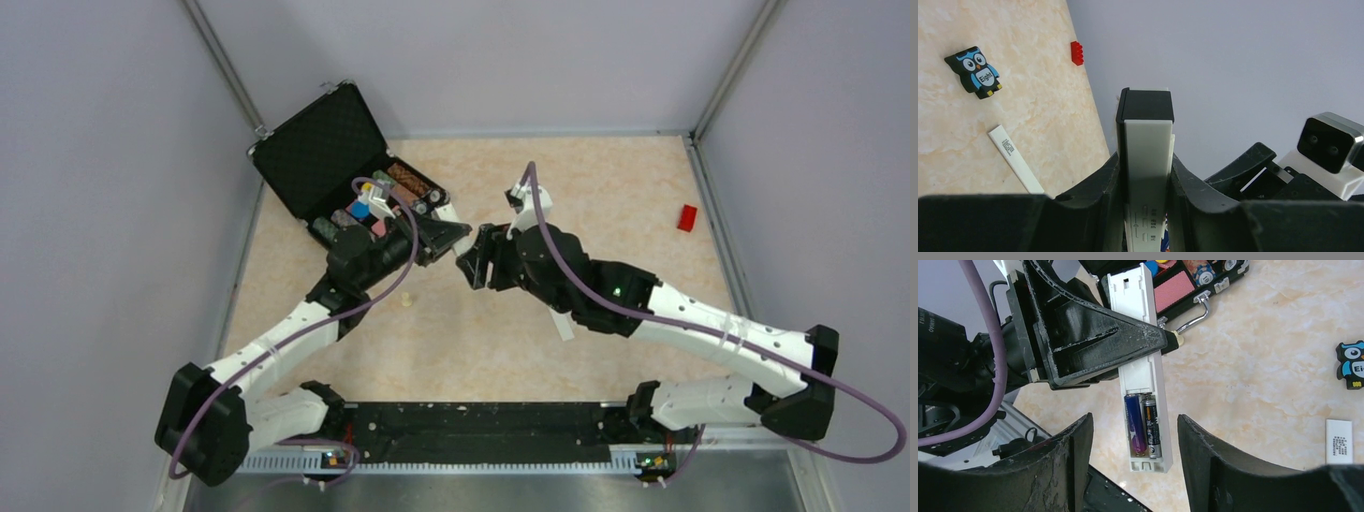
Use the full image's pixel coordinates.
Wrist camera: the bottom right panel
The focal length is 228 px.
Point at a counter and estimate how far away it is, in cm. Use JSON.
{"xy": [1244, 354], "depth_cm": 41.0}
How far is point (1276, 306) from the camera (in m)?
0.406
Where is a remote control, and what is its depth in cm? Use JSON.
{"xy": [1141, 372], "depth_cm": 16.3}
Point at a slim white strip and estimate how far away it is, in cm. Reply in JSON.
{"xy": [1339, 441], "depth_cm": 32.0}
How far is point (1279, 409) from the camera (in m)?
0.365
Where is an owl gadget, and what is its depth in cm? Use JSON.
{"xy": [1351, 362], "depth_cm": 32.4}
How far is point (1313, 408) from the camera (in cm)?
34.6
